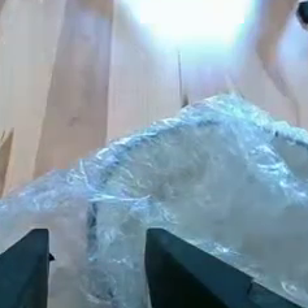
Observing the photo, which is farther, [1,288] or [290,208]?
[290,208]

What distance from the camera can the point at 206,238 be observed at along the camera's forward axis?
0.149 m

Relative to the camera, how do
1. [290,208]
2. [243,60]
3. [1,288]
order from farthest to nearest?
[243,60] > [290,208] > [1,288]

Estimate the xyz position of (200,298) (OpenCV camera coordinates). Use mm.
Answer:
(8, 26, 78)

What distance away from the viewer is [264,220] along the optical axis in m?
0.155

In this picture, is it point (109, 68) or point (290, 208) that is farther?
point (109, 68)

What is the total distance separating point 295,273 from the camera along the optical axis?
15.0 cm

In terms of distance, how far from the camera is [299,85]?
34.6 centimetres

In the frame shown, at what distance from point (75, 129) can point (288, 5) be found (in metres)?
0.257

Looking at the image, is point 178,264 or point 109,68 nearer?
point 178,264

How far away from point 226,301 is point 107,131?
214 mm

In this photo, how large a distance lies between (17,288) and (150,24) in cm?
33.3

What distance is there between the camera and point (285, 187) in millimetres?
159

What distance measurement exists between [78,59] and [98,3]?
3.50 inches

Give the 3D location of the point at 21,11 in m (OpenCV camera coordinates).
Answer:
(-0.116, -0.126, 0.360)

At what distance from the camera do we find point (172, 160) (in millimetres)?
158

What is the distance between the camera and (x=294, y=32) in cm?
39.4

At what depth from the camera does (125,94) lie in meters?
0.306

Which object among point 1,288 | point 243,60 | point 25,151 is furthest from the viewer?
point 243,60

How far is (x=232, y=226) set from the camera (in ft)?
0.504

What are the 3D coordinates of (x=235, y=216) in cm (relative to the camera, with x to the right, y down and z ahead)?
(2.7, 2.2, 15.5)

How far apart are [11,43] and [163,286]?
0.283 m
